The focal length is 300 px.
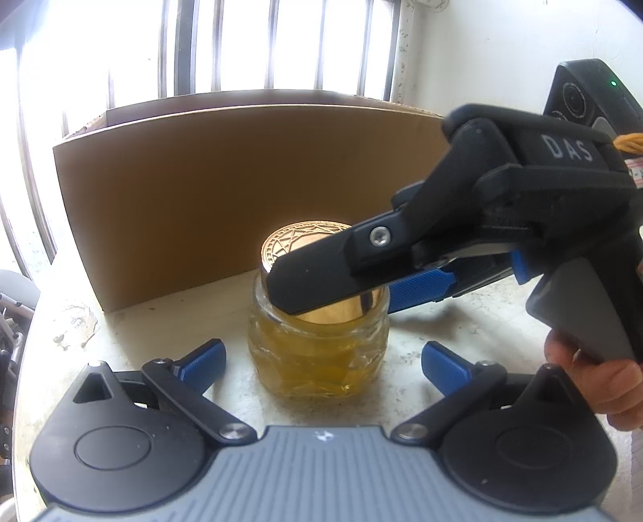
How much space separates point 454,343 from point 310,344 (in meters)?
0.129

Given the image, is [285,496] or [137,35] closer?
[285,496]

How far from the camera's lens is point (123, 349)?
17.0 cm

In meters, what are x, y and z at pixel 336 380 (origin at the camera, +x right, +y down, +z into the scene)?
(0.006, 0.049, 0.125)

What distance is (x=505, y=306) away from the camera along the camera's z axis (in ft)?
0.776

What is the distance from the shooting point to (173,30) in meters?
0.495

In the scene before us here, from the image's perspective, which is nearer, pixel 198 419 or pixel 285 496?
pixel 285 496

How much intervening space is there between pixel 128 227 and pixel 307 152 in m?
0.143

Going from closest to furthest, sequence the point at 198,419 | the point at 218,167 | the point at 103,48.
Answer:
the point at 198,419, the point at 218,167, the point at 103,48

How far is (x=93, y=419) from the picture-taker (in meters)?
0.051

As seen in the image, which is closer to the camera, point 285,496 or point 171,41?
point 285,496

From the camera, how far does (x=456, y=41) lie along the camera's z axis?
0.633m

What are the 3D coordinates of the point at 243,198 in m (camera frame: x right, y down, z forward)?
(-0.059, -0.050, 0.217)

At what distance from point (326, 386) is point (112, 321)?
6.73 inches

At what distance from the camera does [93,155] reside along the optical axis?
0.136 meters

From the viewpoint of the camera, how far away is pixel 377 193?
293 millimetres

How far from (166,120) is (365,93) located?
2.587 feet

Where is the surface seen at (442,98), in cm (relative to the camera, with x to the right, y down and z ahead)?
(34.9, -49.2, 75.4)

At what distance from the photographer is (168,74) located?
0.556 m

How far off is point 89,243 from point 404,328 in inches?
8.84

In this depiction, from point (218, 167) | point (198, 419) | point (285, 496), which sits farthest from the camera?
point (218, 167)

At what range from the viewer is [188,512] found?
0.115 ft
